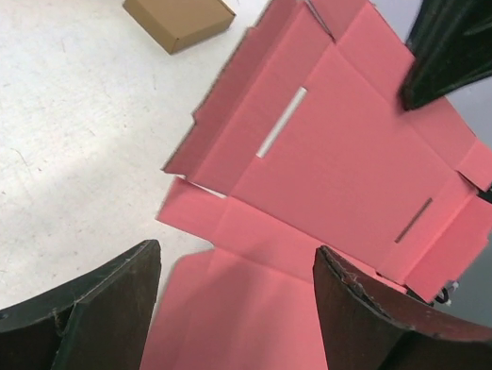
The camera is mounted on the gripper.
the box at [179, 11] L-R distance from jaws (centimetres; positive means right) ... -9
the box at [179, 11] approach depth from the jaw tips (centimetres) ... 41
